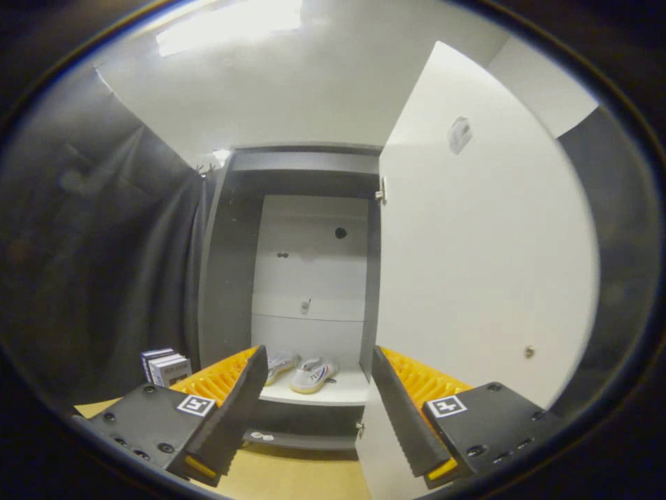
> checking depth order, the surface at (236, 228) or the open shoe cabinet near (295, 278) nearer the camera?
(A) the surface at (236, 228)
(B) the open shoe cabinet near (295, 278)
(A) the surface at (236, 228)
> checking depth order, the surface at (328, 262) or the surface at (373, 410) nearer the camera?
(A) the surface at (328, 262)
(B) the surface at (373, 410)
(B) the surface at (373, 410)
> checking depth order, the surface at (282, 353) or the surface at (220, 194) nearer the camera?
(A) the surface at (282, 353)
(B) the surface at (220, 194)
(B) the surface at (220, 194)
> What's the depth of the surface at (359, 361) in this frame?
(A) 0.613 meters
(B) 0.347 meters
(A) 0.613 meters
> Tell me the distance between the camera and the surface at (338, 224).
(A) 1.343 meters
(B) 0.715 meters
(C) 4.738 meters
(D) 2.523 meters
(B) 0.715 meters
